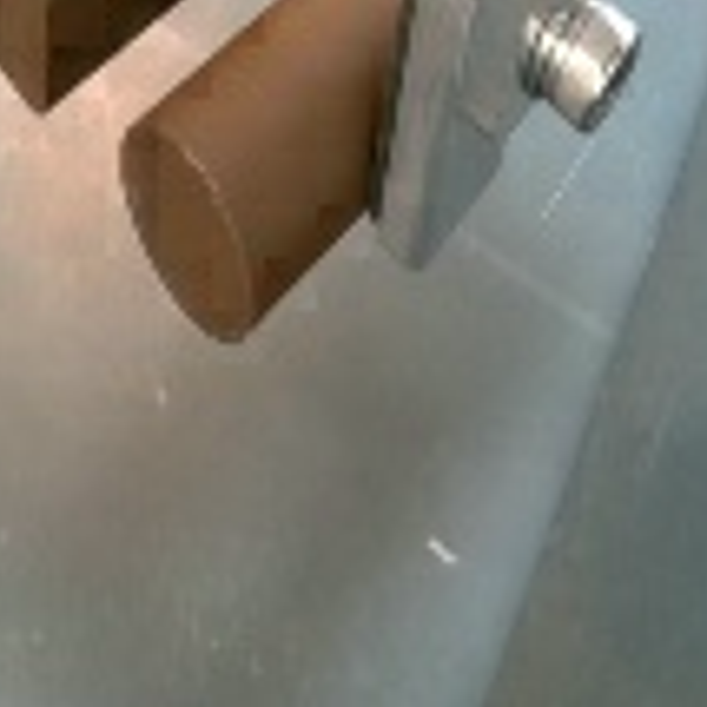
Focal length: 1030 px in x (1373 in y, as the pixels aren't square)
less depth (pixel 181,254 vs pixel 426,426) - Pixel 181,254.
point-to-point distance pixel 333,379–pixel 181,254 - 5.0 inches.
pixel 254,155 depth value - 4.9 inches.
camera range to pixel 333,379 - 10.1 inches.
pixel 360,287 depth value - 10.6 inches.
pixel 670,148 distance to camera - 12.2 inches.
